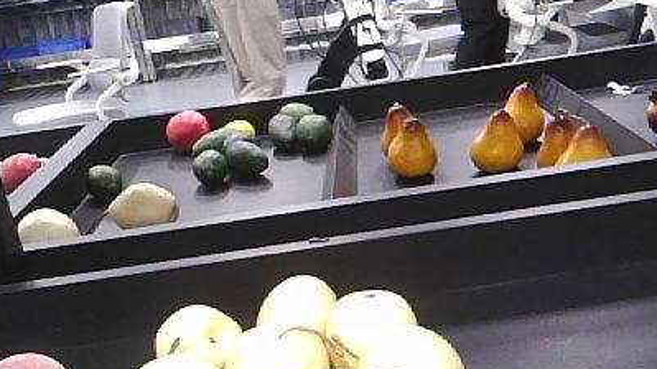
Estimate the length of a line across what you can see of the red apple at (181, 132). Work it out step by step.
Actual size ≈ 7.8 cm
Endpoints: (171, 143), (200, 114)
Apparent size = sqrt((200 - 171)^2 + (143 - 114)^2) = 41 px
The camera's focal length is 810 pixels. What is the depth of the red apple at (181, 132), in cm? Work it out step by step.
Depth = focal length * actual size / apparent size = 810 * 7.8 / 41 = 154.1 cm
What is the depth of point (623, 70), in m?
1.63
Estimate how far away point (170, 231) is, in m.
0.93
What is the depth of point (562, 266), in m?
0.85
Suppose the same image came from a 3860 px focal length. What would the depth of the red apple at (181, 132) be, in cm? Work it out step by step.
Depth = focal length * actual size / apparent size = 3860 * 7.8 / 41 = 734.3 cm
